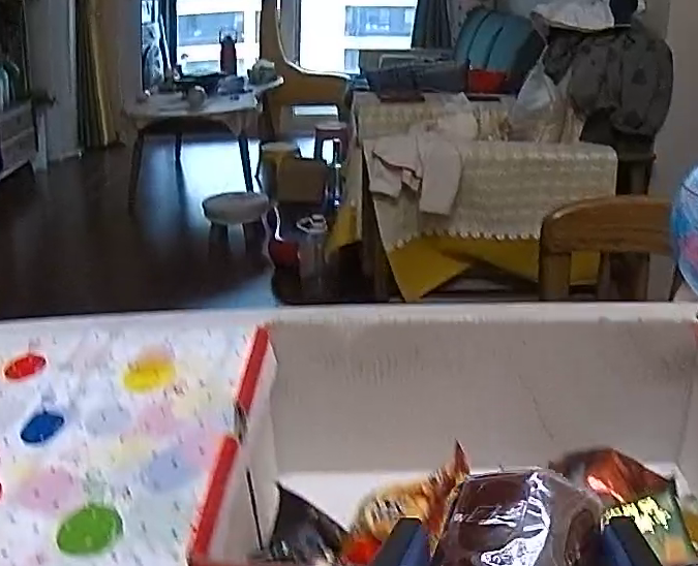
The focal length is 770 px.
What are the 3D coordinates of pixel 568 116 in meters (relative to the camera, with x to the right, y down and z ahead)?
(0.624, -0.497, 2.166)

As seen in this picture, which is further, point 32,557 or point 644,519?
point 32,557

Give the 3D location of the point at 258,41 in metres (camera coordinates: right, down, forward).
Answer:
(-0.642, -1.580, 4.926)

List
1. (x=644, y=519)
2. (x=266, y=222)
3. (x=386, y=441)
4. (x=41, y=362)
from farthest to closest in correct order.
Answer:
(x=266, y=222), (x=41, y=362), (x=386, y=441), (x=644, y=519)

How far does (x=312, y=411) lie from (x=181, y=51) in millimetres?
4938

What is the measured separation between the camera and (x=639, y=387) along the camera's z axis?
0.47 meters

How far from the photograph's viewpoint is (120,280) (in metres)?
2.85

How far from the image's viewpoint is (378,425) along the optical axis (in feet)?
1.61

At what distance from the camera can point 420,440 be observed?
19.43 inches

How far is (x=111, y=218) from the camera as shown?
3497 millimetres

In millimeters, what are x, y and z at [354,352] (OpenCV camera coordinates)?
(3, 43, 475)

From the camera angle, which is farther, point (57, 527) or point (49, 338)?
point (49, 338)

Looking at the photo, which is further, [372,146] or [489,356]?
[372,146]

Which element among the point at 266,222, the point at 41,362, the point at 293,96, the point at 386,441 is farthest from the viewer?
the point at 293,96

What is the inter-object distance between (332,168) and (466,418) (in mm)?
3017

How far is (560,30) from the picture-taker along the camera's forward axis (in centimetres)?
227.0

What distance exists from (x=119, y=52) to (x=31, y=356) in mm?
4619

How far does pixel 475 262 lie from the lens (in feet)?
7.40

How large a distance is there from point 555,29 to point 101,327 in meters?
1.99

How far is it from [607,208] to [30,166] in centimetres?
419.9

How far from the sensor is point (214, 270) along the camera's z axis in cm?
290.0

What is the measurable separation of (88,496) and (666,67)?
205.4 cm

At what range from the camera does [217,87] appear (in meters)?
3.84
